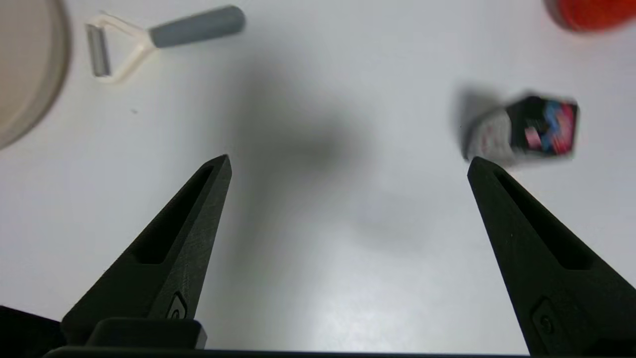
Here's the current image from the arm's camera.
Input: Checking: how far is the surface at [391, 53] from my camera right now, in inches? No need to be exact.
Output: Approx. 13 in.
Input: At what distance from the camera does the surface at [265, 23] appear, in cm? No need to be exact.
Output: Approx. 32 cm.
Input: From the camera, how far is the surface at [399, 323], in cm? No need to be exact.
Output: Approx. 30 cm.
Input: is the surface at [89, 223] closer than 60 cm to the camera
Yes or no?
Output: Yes.
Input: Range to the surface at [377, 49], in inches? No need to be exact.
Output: Approx. 13 in.
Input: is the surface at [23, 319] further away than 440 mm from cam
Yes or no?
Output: No.
